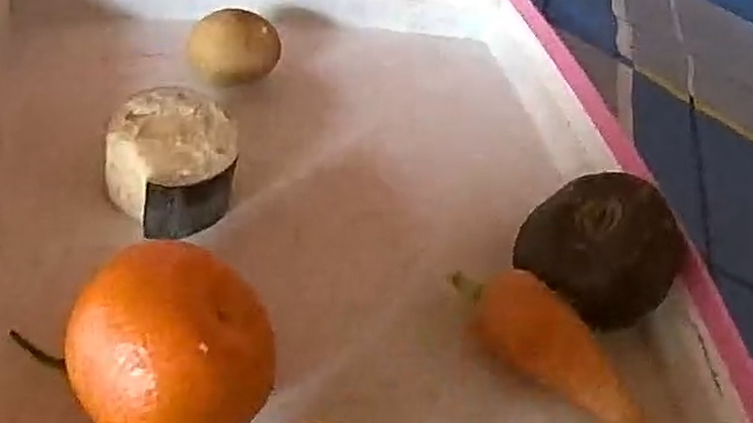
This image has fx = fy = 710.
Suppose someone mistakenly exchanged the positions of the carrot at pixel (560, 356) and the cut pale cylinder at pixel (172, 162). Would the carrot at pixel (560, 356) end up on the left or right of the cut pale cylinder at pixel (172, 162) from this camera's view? left
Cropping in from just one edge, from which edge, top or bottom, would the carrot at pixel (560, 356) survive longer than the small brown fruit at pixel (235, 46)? top
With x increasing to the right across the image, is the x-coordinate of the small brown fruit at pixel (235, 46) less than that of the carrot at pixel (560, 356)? yes
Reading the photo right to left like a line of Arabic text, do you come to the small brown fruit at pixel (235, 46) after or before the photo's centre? after
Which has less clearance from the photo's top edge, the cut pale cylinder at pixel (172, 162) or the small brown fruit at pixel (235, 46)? the small brown fruit
